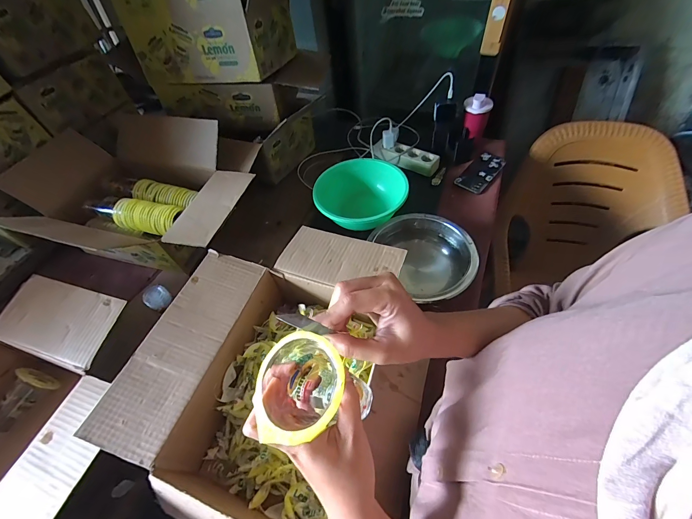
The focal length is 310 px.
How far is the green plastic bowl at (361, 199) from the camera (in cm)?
80.5
